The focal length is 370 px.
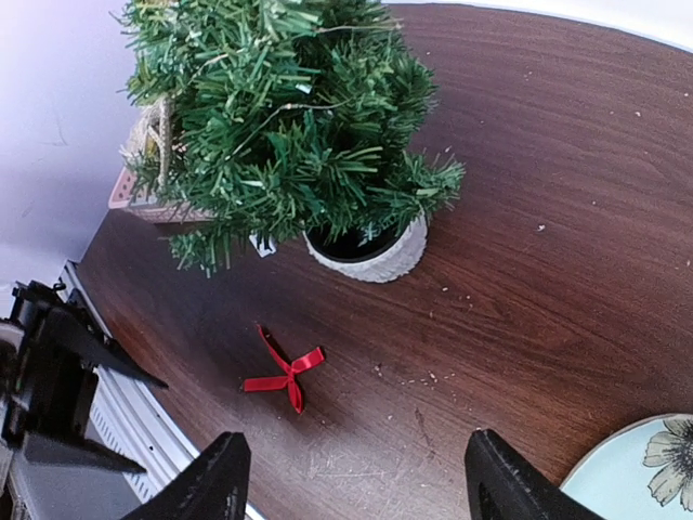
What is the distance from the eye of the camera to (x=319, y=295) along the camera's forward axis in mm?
358

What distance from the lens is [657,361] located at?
0.699 ft

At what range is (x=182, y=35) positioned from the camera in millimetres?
140

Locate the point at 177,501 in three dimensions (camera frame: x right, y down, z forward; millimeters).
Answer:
(-36, 49, 57)

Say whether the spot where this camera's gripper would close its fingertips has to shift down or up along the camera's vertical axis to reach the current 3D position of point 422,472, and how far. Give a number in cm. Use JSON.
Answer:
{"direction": "down", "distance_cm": 11.7}

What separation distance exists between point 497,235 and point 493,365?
114 mm

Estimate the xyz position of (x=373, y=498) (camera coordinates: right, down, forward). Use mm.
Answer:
(18, 201, 261)

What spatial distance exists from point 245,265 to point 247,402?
0.15 m

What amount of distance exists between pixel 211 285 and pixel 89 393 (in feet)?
0.73

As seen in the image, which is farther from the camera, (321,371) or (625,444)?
(321,371)

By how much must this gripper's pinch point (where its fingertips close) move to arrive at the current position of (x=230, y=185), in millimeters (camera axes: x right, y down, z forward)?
(-54, -86, 59)

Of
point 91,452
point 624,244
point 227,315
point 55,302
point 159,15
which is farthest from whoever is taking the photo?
point 227,315

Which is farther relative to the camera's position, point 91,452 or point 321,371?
point 321,371

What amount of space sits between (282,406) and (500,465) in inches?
11.41

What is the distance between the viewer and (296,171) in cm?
14.8

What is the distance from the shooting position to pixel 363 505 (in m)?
0.26

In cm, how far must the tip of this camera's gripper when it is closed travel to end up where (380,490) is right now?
21.9

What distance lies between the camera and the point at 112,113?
0.60 meters

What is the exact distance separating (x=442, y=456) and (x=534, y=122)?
333mm

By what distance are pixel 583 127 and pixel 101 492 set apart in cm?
76.2

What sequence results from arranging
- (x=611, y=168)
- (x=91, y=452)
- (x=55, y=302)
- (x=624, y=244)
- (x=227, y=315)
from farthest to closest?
(x=227, y=315)
(x=611, y=168)
(x=624, y=244)
(x=55, y=302)
(x=91, y=452)

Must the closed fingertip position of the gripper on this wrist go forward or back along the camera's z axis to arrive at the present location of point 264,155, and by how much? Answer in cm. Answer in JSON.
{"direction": "forward", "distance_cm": 6.4}

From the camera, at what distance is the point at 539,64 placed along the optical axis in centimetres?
36.3

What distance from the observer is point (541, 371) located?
9.94 inches

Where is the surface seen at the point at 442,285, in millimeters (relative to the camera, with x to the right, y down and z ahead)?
(79, 24, 314)

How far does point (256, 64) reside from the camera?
132 millimetres

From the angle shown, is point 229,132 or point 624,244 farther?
point 624,244
